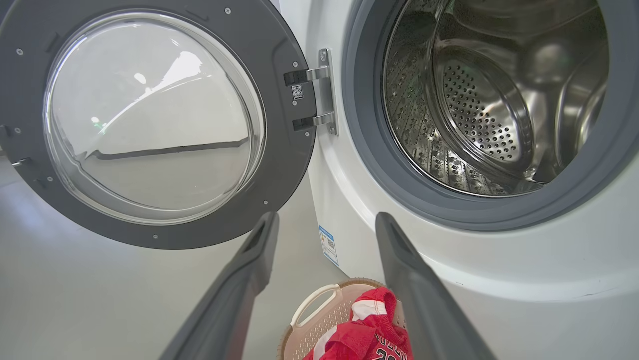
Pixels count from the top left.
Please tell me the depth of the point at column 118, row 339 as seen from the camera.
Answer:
52.8 centimeters
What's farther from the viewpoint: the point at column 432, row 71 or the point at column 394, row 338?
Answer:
the point at column 432, row 71
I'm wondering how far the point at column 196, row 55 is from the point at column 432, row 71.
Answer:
46.8 centimeters
